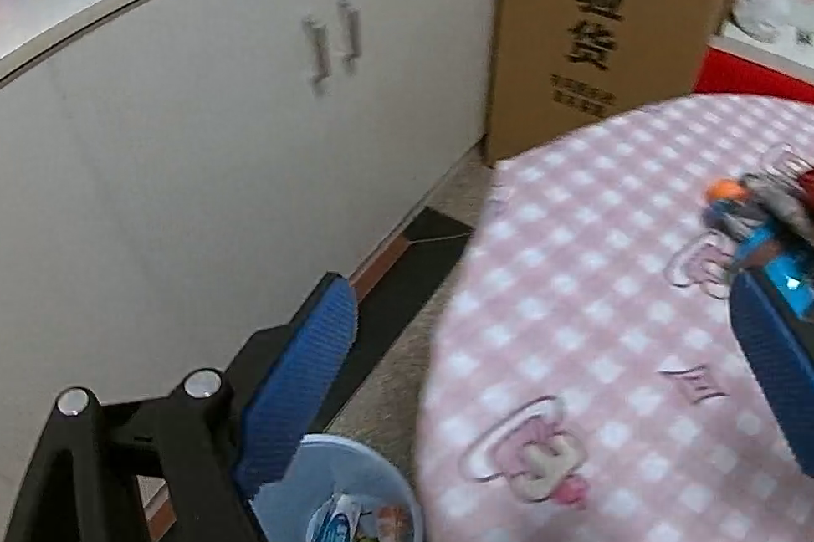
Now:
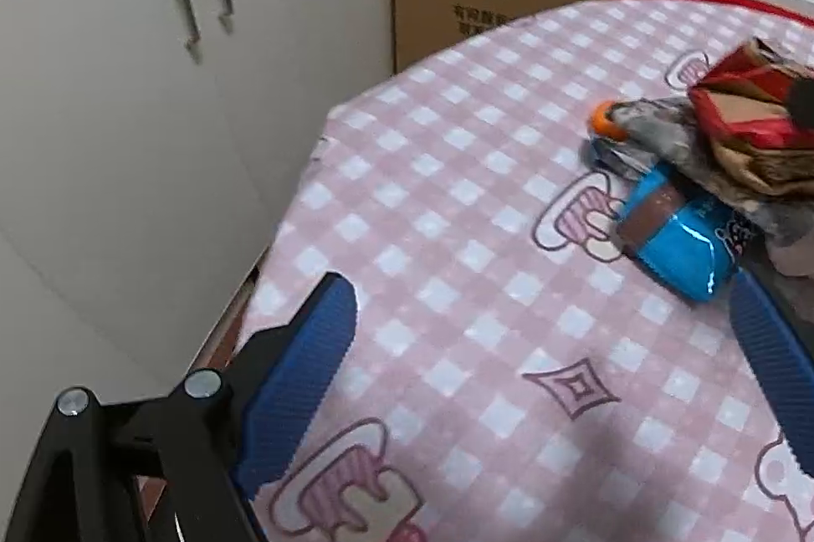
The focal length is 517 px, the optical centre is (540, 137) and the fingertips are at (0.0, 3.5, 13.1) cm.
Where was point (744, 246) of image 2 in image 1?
out of view
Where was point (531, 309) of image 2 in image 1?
[667, 326]
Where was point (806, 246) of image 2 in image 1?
out of view
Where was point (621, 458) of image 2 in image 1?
[725, 436]
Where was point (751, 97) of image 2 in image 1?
out of view
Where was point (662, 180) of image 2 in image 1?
[770, 237]
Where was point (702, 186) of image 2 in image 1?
[810, 243]
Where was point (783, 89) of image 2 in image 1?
out of view
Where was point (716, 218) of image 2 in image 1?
[804, 266]
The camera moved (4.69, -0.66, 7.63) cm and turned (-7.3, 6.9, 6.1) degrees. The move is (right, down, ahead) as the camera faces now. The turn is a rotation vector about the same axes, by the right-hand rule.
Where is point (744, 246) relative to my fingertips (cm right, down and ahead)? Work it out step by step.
In image 1: out of view, so can't triangulate
Depth ≈ 20.7 cm
Right of the camera ≈ 8.8 cm
Down from the camera ≈ 4.7 cm
Offset = (right, down, depth) − fingertips = (8.8, 4.7, 20.7) − (0.0, 3.5, 13.1) = (8.8, 1.2, 7.6) cm
Would closing now pinch that exact spot? no
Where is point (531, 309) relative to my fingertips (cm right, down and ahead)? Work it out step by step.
In image 1: (667, 326)
Lens distortion: too large to triangulate
Depth ≈ 19.4 cm
Right of the camera ≈ -0.3 cm
Down from the camera ≈ 6.7 cm
Offset = (right, down, depth) − fingertips = (-0.3, 6.7, 19.4) − (0.0, 3.5, 13.1) = (-0.3, 3.2, 6.3) cm
Would closing now pinch that exact spot? no
